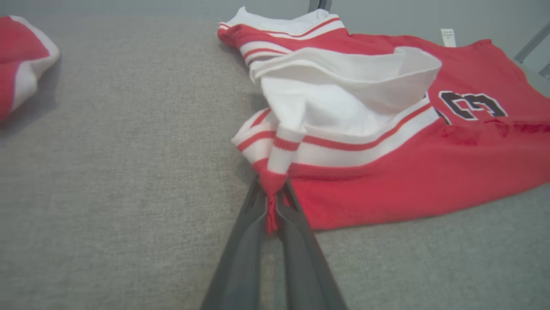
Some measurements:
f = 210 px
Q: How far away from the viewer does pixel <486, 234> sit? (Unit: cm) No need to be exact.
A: Approx. 13 centimeters.
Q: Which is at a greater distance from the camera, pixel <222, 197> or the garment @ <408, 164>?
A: The garment @ <408, 164>.
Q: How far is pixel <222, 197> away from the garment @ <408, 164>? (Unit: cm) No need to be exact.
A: Approx. 12 centimeters.
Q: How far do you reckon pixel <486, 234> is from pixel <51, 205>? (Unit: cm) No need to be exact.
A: Approx. 25 centimeters.
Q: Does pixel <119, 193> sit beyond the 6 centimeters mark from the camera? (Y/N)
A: Y.
